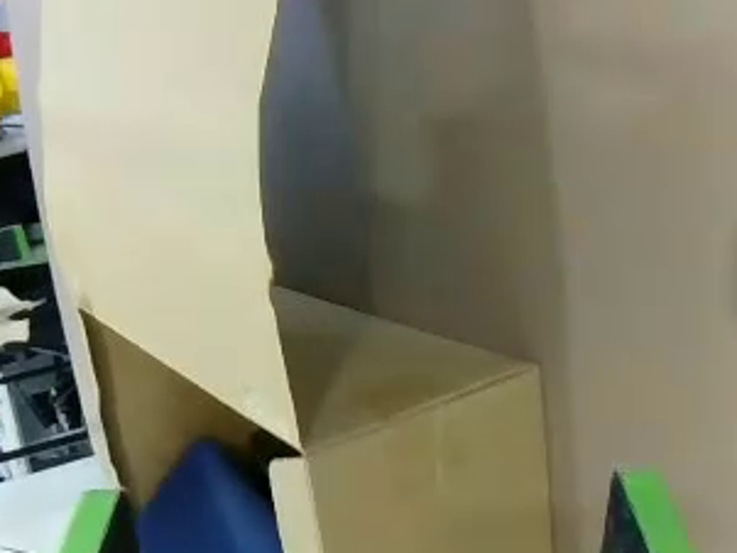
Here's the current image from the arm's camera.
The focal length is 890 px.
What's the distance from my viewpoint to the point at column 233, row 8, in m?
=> 0.221 m
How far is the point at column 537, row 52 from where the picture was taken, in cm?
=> 23.4 cm
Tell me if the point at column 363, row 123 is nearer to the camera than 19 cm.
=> Nope
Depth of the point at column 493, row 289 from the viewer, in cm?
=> 27.7 cm
